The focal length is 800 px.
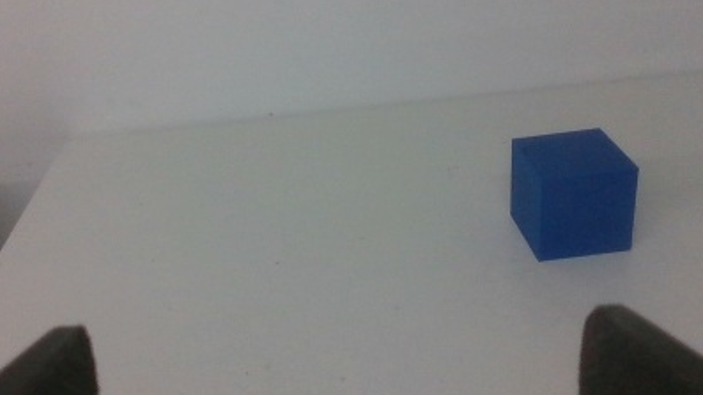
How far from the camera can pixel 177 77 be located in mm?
629

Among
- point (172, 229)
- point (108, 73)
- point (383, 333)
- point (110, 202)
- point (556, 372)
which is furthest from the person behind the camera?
point (108, 73)

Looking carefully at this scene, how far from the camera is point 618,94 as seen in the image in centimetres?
63.0

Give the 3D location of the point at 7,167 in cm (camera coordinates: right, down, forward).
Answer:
(-28.7, -2.5, 66.0)

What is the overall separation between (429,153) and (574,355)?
0.744ft

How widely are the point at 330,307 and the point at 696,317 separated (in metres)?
0.18

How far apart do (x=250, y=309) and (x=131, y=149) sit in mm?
254

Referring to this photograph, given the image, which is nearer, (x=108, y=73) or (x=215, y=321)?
(x=215, y=321)

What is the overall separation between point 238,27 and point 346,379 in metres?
0.33

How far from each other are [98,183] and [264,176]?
0.411 ft

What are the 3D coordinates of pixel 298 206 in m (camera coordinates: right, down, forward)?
(-0.035, 0.006, 0.524)

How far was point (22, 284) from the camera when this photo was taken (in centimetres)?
47.2

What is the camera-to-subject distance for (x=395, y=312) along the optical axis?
0.42 metres

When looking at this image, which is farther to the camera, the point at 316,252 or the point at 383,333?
the point at 316,252

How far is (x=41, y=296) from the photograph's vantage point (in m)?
0.46

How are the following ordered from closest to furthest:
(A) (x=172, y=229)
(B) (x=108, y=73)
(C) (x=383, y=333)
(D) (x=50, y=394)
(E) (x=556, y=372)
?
(D) (x=50, y=394) → (E) (x=556, y=372) → (C) (x=383, y=333) → (A) (x=172, y=229) → (B) (x=108, y=73)

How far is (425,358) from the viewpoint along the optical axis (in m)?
0.38

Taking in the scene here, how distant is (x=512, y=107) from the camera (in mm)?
629

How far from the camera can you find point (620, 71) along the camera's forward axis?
0.65 m

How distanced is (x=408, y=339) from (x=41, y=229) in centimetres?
27.3

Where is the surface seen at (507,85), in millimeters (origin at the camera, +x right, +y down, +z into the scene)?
(125, -90, 648)

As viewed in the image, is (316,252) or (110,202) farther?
(110,202)

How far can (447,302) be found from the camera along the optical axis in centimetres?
42.1
